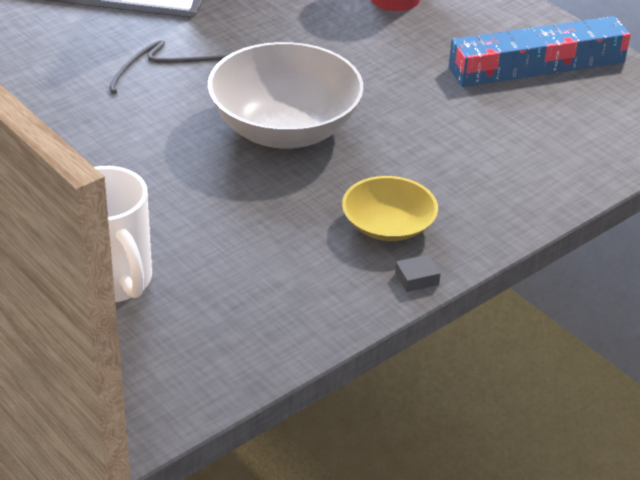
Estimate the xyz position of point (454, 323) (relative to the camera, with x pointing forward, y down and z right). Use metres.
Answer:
(2.256, 0.136, 0.219)

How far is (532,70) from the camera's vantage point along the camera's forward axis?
4.845 feet

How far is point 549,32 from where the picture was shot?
4.864ft

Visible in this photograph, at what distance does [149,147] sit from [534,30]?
43.7cm

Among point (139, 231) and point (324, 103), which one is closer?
point (139, 231)

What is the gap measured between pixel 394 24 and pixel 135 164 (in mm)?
378

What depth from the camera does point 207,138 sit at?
137.8 cm

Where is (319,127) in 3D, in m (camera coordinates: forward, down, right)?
(1.315, -0.107, 0.000)

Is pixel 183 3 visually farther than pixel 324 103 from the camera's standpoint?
Yes

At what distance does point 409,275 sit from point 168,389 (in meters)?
0.24

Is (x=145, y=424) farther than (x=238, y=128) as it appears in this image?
No

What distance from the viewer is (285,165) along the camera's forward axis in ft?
4.42

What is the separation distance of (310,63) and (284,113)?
6.1cm

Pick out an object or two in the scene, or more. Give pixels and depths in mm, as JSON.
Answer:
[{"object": "box", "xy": [538, 51], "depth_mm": 1463}]

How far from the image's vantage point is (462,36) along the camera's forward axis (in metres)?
1.54

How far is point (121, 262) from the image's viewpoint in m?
1.17

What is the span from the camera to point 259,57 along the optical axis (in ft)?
4.66

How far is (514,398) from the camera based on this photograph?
213.2cm
